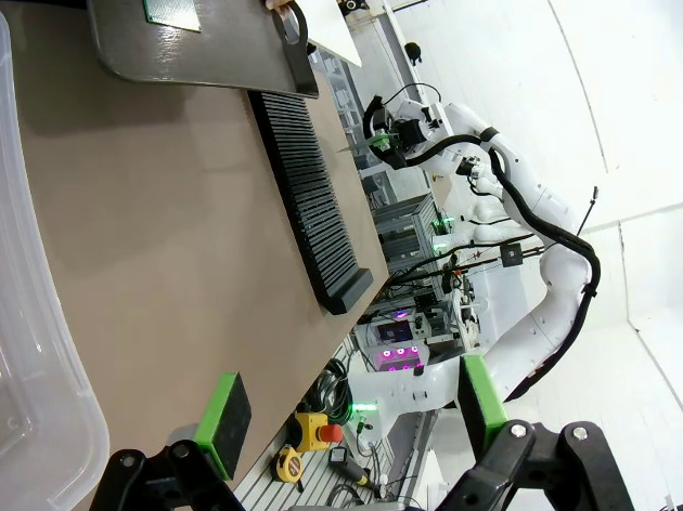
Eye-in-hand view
- Which of the rack near (308, 202) or the box near (26, 354) is the shorter distance from the camera?
(a) the box
(b) the rack
- (a)
- Which of the spot at pixel (420, 21) or the spot at pixel (461, 241) is the shorter distance from the camera?
(a) the spot at pixel (420, 21)
(b) the spot at pixel (461, 241)
- (b)
- Which of the spot at pixel (575, 146) or the spot at pixel (285, 243) is the shorter distance from the camera?
(a) the spot at pixel (285, 243)
(b) the spot at pixel (575, 146)
- (a)
- Which of the spot at pixel (597, 25) or the spot at pixel (246, 447) is the shorter distance from the camera?
(a) the spot at pixel (597, 25)
(b) the spot at pixel (246, 447)
- (b)
- What's the distance from my viewpoint to the spot at pixel (616, 53)?
(a) 1.16 m
(b) 2.83 m
(c) 1.82 m
- (b)
- Can you estimate how far the rack near (308, 202) is from the spot at pixel (420, 21)?
(a) 2.47 m
(b) 3.70 m
(c) 5.54 m
- (b)
- Give the 3D distance separating the box near (26, 354) and the spot at pixel (575, 146).
(a) 2.49 m
(b) 1.47 m
(c) 4.22 m
- (c)
